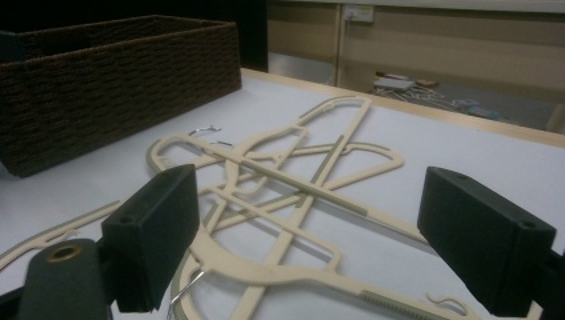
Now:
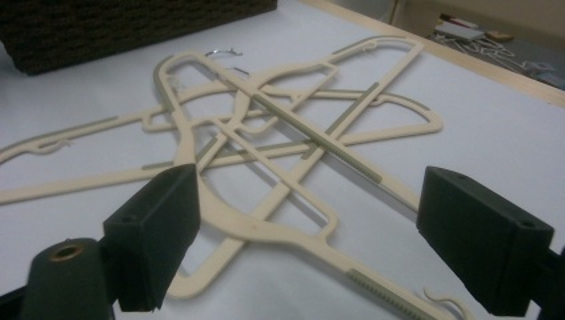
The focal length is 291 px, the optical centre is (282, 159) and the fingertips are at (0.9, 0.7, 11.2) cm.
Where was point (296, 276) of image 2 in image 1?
[317, 308]
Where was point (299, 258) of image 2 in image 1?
[315, 292]
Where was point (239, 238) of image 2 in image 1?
[259, 284]
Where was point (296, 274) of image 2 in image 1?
[317, 307]
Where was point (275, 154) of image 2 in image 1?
[272, 208]
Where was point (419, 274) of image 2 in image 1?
[419, 283]
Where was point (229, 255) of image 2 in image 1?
[254, 301]
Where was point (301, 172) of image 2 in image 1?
[299, 218]
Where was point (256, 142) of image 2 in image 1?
[252, 201]
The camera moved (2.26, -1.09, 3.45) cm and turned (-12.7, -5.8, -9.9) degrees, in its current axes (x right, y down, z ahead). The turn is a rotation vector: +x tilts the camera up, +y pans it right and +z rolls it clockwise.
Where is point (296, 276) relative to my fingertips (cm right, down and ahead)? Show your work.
Match in image 1: (317, 308)
Lens distortion: small
Without the rotation = (317, 308) rotated by (12.7, 5.8, 9.9) degrees = (324, 241)
Shift in y = 241 - 276 = -35 px
Pixels from centre = 241 - 159 = 82 px
Depth = (focal length * move down - pixels from centre * move ahead) / shift = (291 * (-1.09) - 82 * 3.45) / (-35) = (-317.19 - 282.9) / (-35) = -600.09 / (-35) = 17.1 cm
Right of the camera = (x - centre x) * depth / focal length = (296 - 282) * 17.1 / 291 = 0.8 cm
Down from the camera = (y - centre y) * depth / focal length = (276 - 159) * 17.1 / 291 = 6.9 cm
Offset = (right, down, depth) - fingertips = (0.8, 6.9, 17.1) - (0.9, 0.7, 11.2) = (-0.1, 6.2, 5.9) cm
Would closing now pinch that exact spot? no
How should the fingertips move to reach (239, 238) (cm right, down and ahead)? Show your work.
Match in image 1: (259, 284)
Lens distortion: small
Without the rotation = (259, 284) rotated by (12.7, 5.8, 9.9) degrees = (275, 210)
Shift in x = 275 - 239 = 36 px
Pixels from centre = 275 - 282 = -7 px
Depth = (focal length * move right - pixels from centre * move ahead) / shift = (291 * 2.26 - (-7) * 3.45) / 36 = (657.66 - (-24.15)) / 36 = 681.81 / 36 = 18.9 cm
Right of the camera = (x - centre x) * depth / focal length = (239 - 282) * 18.9 / 291 = -2.8 cm
Down from the camera = (y - centre y) * depth / focal length = (238 - 159) * 18.9 / 291 = 5.1 cm
Offset = (right, down, depth) - fingertips = (-2.8, 5.1, 18.9) - (0.9, 0.7, 11.2) = (-3.7, 4.4, 7.7) cm
Would closing now pinch that exact spot? no
